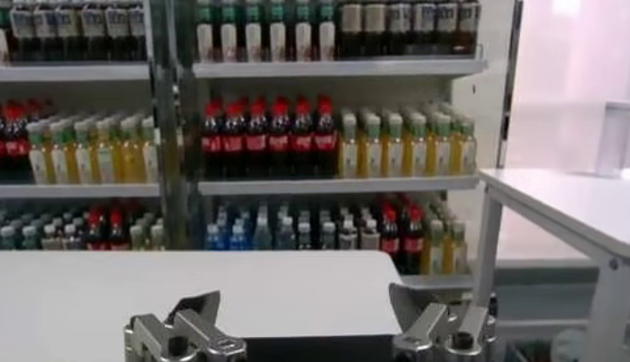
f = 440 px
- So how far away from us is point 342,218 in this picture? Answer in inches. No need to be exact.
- Approximately 58 in
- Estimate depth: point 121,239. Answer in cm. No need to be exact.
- Approximately 138 cm
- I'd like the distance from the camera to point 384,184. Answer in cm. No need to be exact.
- Approximately 136 cm
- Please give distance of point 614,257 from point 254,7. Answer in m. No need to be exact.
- Approximately 1.10 m
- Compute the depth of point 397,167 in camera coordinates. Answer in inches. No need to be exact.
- Approximately 54 in
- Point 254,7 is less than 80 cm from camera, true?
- No
